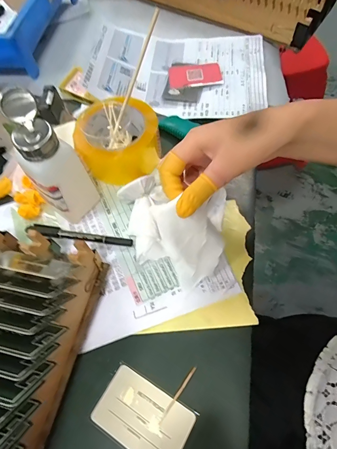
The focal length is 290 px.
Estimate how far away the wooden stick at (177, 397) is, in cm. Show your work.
Edges: (195, 367), (158, 424)
Real size across the line of sight: about 6.4 cm
Size in the image = sqrt((195 - 158)^2 + (424 - 367)^2) = 68 px
Distance from the camera = focal length * real size / size in the image = 290 * 6.4 / 68 = 27.3 cm
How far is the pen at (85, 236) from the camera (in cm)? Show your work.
Edges: (26, 228), (134, 244)
Real size across the line of sight: about 13.5 cm
Size in the image = sqrt((134 - 26)^2 + (244 - 228)^2) = 109 px
Distance from the camera = focal length * real size / size in the image = 290 * 13.5 / 109 = 35.9 cm
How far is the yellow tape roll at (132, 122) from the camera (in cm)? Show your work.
Edges: (117, 96), (117, 186)
Real size across the line of sight: about 12.1 cm
Size in the image = 186 - 96 = 90 px
Distance from the camera = focal length * real size / size in the image = 290 * 12.1 / 90 = 39.0 cm
